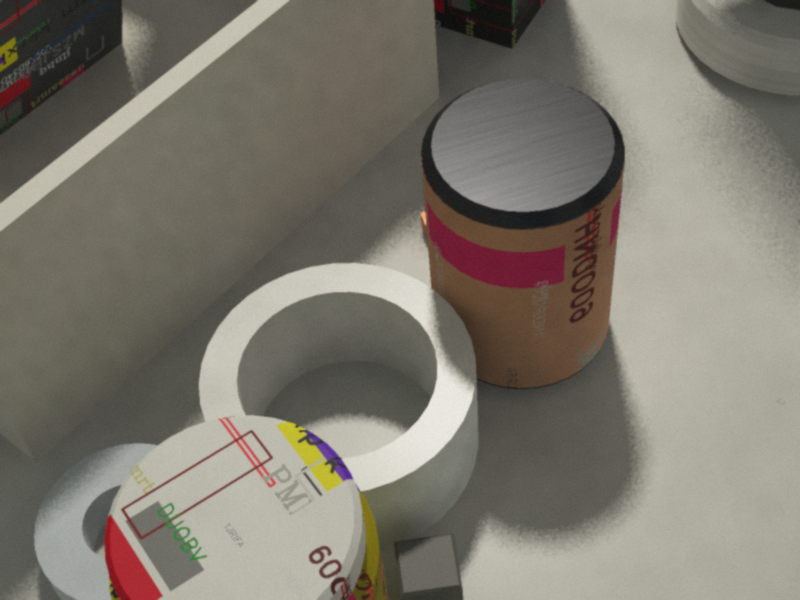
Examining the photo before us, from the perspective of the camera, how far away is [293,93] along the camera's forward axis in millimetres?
564

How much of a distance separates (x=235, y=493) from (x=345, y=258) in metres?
0.247

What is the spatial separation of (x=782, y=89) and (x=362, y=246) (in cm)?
21.4

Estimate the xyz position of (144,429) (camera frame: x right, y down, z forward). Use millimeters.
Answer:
(-105, 53, 558)

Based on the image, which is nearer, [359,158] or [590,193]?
[590,193]

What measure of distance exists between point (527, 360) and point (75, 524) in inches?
7.27

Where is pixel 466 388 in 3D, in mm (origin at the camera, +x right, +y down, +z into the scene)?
(25, 33, 502)

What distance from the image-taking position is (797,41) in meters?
0.621

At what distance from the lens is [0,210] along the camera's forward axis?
474 millimetres

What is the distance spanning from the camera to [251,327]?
52.6 centimetres

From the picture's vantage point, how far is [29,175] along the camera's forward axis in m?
0.645

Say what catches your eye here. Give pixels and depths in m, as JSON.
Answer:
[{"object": "can", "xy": [525, 225], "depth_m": 0.471}]

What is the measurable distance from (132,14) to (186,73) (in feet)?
0.719

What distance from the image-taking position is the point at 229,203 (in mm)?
568

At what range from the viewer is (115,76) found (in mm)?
682

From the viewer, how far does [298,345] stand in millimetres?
553

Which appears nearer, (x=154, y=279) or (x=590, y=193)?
(x=590, y=193)

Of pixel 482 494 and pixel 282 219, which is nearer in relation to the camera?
pixel 482 494
